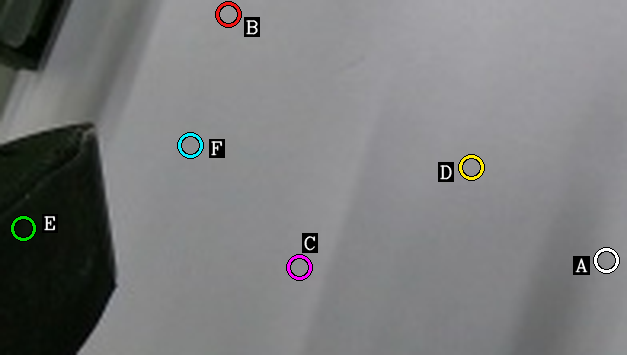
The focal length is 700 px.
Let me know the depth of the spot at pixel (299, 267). About 148mm
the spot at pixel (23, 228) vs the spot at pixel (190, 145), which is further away The spot at pixel (190, 145)
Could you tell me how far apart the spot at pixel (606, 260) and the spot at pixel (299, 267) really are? About 64mm
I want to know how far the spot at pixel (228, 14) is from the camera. About 154mm
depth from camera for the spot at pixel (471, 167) About 143mm
